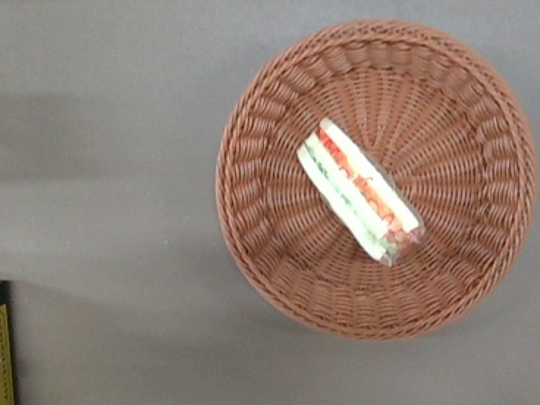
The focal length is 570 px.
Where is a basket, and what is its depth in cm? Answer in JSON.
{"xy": [477, 273], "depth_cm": 54.6}
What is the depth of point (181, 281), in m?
0.603
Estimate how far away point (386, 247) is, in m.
0.461
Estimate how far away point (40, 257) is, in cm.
60.0
